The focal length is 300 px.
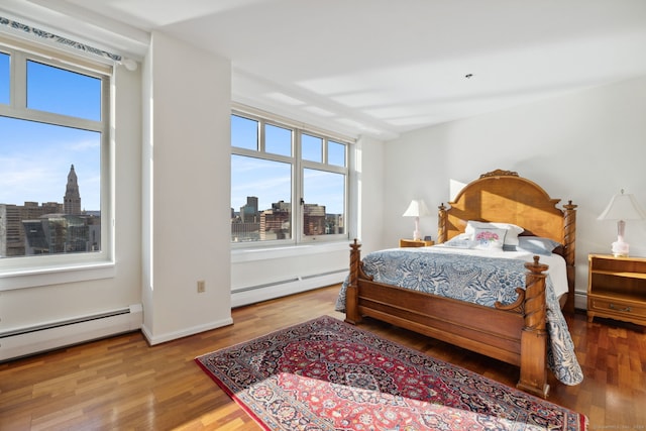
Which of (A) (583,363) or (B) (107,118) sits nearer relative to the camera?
(A) (583,363)

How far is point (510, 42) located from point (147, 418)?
360 centimetres

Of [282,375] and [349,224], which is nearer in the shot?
[282,375]

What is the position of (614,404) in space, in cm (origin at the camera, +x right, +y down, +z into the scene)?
(163, 106, 166)

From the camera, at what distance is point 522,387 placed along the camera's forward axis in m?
1.82

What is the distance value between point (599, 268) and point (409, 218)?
7.83 ft

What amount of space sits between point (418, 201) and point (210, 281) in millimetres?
3115

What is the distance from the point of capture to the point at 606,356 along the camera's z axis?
2219mm

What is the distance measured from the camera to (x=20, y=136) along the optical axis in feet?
7.57

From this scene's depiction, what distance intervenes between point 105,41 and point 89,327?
2.29 m

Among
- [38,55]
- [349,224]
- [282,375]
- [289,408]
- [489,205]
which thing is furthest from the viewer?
[349,224]

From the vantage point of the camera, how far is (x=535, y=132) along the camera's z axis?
3625 millimetres

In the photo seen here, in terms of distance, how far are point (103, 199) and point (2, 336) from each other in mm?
1186

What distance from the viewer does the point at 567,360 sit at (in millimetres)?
1754

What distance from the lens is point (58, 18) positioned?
6.76 feet

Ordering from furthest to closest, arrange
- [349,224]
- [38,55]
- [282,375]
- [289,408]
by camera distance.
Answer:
[349,224], [38,55], [282,375], [289,408]

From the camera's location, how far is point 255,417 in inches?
61.2

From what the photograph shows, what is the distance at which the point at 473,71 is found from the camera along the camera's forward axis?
2.91 m

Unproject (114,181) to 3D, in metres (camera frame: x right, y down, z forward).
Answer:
(-1.83, -0.30, 2.60)

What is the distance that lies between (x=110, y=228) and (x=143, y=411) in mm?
1711

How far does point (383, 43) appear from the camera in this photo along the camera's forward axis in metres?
2.48

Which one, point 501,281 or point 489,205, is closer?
point 501,281

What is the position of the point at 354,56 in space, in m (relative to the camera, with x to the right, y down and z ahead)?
(0.29, -1.45, 2.69)
